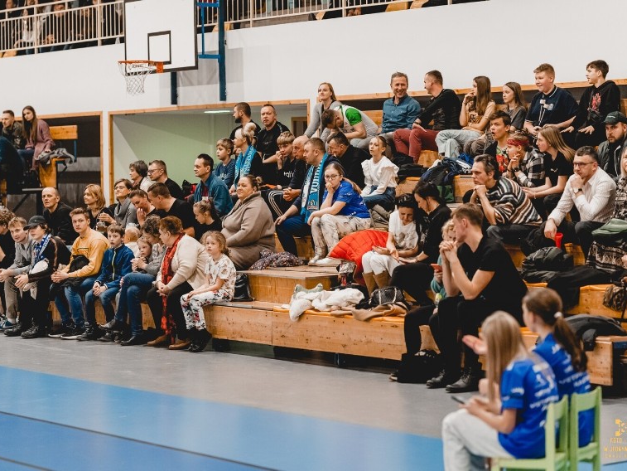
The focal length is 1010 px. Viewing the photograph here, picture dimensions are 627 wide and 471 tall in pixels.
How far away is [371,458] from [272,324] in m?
3.83

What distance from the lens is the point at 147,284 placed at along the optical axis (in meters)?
10.5

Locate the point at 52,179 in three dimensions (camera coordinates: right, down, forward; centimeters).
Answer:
(-446, -96, 1715)

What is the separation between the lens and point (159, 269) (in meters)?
10.5

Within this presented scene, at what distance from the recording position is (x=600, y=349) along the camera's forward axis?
7.38 m

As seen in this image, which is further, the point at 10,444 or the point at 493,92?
the point at 493,92

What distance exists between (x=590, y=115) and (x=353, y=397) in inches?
167

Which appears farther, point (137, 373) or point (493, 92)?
point (493, 92)

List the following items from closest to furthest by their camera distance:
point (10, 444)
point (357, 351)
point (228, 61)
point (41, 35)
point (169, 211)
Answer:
point (10, 444), point (357, 351), point (169, 211), point (228, 61), point (41, 35)

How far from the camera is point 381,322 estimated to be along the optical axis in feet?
28.4

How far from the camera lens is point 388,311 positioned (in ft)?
28.6

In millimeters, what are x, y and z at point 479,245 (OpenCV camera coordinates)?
(1231, 77, 7488)

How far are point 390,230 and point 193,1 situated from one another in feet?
21.9

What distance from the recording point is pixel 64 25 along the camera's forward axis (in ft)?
57.9

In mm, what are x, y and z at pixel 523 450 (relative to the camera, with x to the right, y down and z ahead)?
(930, 954, 4476)

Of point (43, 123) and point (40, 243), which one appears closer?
point (40, 243)

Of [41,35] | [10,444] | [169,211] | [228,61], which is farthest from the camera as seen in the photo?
[41,35]

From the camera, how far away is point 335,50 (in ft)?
45.6

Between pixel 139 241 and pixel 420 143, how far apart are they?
11.5ft

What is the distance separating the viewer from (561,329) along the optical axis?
4674 millimetres

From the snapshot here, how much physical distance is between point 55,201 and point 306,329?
4.72 metres

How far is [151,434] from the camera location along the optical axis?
6589 millimetres

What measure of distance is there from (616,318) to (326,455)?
3.13m
